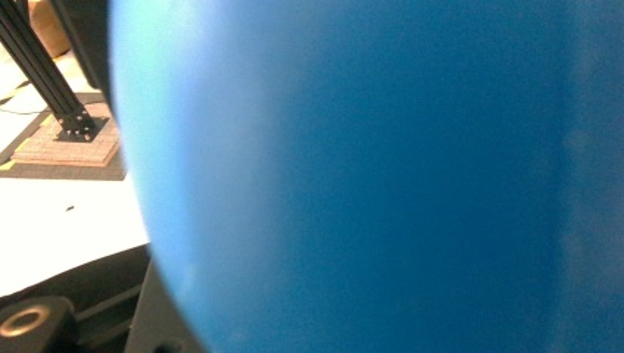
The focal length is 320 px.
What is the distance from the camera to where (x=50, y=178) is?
4.294ft

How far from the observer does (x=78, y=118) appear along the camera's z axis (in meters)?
1.470

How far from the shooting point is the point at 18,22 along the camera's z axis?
1247 mm

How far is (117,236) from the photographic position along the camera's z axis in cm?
113.5

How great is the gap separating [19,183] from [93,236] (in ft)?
1.552

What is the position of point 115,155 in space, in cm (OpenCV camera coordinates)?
(-87.0, -9.3, 141.2)

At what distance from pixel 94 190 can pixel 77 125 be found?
0.412 meters

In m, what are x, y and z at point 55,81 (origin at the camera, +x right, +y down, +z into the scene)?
(-1.123, -0.415, 1.391)

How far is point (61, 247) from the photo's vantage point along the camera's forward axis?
1.100m

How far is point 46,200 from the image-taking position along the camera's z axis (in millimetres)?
1232

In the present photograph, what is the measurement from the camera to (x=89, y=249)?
1099 millimetres

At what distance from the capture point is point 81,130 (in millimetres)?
1469

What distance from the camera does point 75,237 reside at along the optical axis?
1127 millimetres

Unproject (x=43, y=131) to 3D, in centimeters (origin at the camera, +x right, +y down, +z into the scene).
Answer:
(-127.5, -21.2, 150.9)
